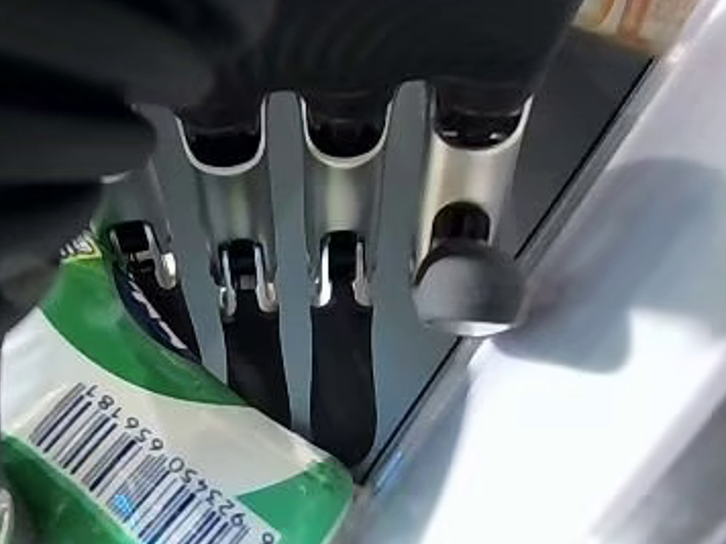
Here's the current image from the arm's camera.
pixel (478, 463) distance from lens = 0.14 m.
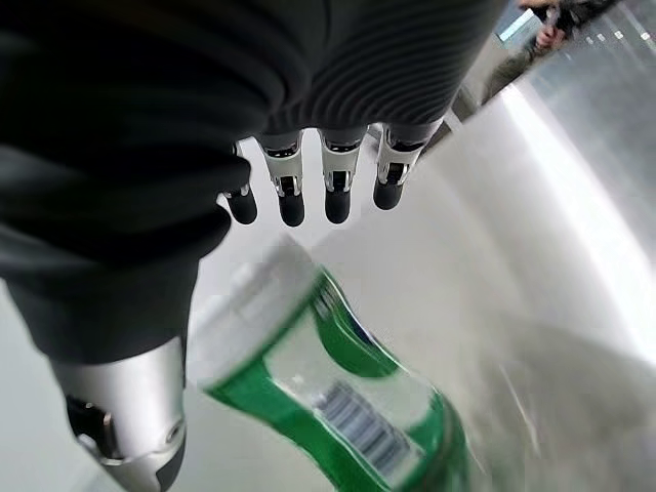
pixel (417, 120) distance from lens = 0.09 m.
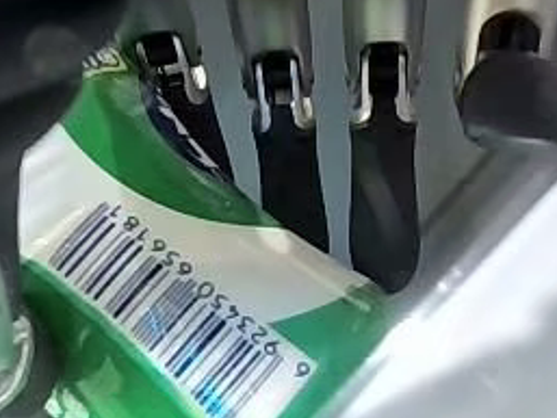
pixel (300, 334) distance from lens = 0.10 m.
